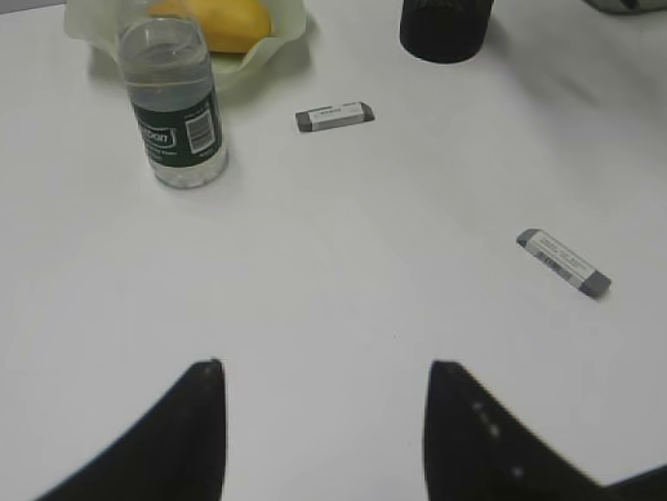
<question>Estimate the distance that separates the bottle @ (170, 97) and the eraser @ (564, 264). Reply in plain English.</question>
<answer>roughly 28.3 cm</answer>
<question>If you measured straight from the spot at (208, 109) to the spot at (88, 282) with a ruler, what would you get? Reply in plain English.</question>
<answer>Around 14.4 cm.</answer>
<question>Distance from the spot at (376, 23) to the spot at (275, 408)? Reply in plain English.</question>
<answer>Around 39.6 cm, point to point.</answer>
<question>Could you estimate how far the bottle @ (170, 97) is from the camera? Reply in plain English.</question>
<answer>Maybe 41.1 cm.</answer>
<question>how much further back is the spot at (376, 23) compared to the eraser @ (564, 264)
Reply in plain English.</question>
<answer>The spot at (376, 23) is farther by 17.7 cm.</answer>
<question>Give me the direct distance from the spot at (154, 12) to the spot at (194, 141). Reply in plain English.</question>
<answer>approx 9.3 cm</answer>
